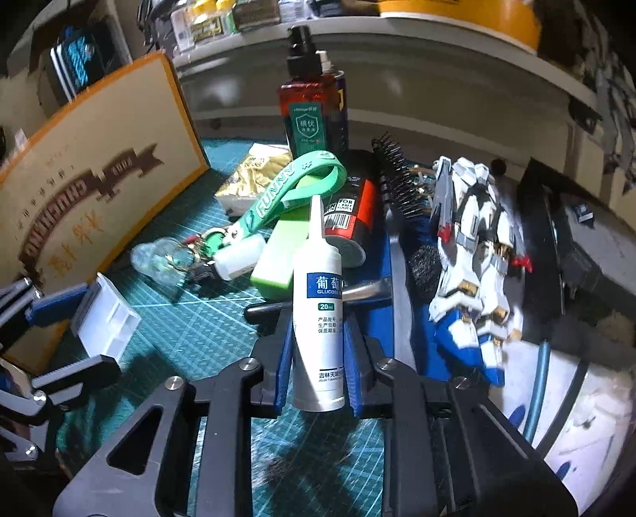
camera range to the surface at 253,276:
13.4 cm
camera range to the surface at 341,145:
17.1 cm
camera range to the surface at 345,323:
10.9 cm
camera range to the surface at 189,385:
6.8 cm
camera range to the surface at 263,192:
17.3 cm
